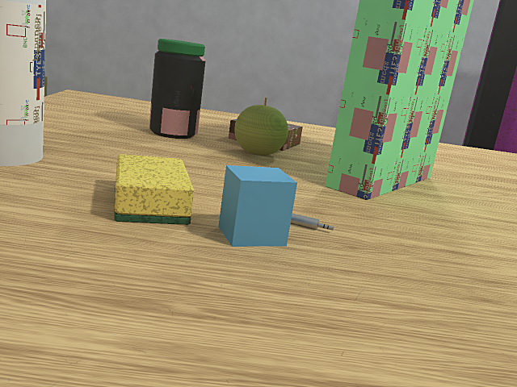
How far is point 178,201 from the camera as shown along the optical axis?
419mm

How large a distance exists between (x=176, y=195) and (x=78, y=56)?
12.455ft

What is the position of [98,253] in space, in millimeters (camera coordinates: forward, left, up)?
(356, 107, -40)

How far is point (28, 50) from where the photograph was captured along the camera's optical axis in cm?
48.8

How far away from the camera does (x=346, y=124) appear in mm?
569

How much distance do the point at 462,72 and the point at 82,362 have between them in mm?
3551

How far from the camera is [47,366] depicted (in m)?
0.24

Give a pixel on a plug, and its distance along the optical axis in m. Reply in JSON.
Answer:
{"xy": [308, 222], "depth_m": 0.456}

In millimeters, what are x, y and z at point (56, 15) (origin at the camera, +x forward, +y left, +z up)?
(3815, 1449, 1276)

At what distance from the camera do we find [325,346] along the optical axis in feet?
0.94

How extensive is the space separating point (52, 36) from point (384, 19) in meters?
3.83

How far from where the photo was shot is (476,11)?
329.6cm

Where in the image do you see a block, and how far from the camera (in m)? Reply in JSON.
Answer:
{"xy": [257, 206], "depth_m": 0.395}

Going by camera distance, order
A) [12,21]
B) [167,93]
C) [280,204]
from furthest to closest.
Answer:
[167,93]
[12,21]
[280,204]

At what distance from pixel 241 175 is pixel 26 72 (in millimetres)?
244

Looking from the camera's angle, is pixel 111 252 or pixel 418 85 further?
pixel 418 85

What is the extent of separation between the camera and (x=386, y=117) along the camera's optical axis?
54.5 centimetres

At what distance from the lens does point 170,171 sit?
1.494 feet

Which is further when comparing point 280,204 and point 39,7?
point 39,7
